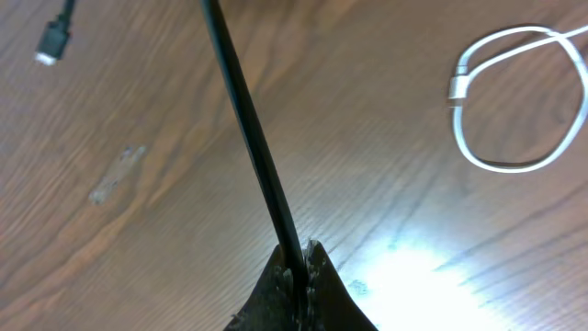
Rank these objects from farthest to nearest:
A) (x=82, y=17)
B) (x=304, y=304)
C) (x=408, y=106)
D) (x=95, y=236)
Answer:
1. (x=95, y=236)
2. (x=82, y=17)
3. (x=408, y=106)
4. (x=304, y=304)

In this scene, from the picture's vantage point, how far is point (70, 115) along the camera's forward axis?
283 mm

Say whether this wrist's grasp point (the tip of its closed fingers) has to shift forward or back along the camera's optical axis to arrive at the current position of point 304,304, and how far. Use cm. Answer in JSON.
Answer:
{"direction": "back", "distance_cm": 3.2}

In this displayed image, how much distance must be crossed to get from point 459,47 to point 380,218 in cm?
15.2

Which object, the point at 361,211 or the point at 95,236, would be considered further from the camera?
the point at 95,236

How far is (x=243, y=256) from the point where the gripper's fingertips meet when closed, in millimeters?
203

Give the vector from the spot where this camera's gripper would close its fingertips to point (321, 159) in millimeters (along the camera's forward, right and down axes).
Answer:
(165, 26, -39)

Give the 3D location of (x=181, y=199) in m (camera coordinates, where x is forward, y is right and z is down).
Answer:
(0.283, -0.104, 0.033)

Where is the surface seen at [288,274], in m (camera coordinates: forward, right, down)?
(0.073, -0.001, 0.027)

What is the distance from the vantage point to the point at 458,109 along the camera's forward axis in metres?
0.239

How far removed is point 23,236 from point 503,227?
18.48 inches

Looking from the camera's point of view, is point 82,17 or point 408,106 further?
point 82,17

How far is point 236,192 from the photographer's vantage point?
0.902 ft

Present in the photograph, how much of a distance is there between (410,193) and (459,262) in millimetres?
77

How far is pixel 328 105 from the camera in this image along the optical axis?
0.825ft

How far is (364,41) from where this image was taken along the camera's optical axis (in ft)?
0.785

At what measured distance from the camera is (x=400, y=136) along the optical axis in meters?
0.248

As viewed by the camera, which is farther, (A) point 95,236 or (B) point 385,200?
(A) point 95,236

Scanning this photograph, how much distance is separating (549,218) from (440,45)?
0.169 meters

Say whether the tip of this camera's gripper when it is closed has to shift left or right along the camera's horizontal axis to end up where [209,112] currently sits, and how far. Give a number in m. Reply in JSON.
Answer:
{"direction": "left", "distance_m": 0.072}

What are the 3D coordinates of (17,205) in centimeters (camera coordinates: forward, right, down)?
(30.8, -28.5, 4.3)

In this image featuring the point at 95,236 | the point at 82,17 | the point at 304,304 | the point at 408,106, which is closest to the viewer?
the point at 304,304

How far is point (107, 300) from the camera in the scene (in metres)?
0.315

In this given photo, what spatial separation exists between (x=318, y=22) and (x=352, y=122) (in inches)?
3.38

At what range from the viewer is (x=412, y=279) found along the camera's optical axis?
0.882ft

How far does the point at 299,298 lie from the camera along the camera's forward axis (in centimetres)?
6.5

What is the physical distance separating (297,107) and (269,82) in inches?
1.24
